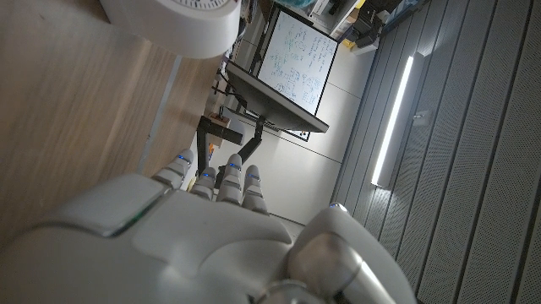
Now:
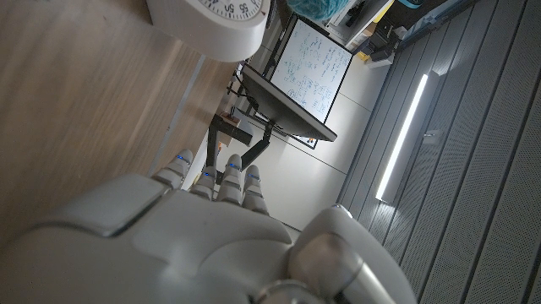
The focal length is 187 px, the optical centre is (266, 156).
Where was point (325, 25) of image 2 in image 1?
[308, 15]
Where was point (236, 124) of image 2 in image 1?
[225, 124]
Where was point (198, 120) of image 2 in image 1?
[183, 124]
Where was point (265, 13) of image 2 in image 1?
[237, 2]
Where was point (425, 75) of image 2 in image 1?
[411, 57]
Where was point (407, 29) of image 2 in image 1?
[390, 12]
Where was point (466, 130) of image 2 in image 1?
[453, 108]
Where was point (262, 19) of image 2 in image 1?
[234, 6]
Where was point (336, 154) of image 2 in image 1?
[329, 144]
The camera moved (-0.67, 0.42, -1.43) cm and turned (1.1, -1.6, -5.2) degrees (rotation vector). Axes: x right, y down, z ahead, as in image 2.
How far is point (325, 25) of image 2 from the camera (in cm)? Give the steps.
Same point in image 1: (308, 15)
Lens distortion: small, but non-square pixels can throw off triangulation
Depth ≈ 220.8 cm
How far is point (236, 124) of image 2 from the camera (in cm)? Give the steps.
Same point in image 1: (225, 124)
Lens distortion: small
Without the rotation = (225, 124) rotated by (-1.1, 1.6, 5.2) degrees = (233, 125)
Shift in x = 233 - 236 = -3 px, too small to triangulate
Depth ≈ 102.3 cm
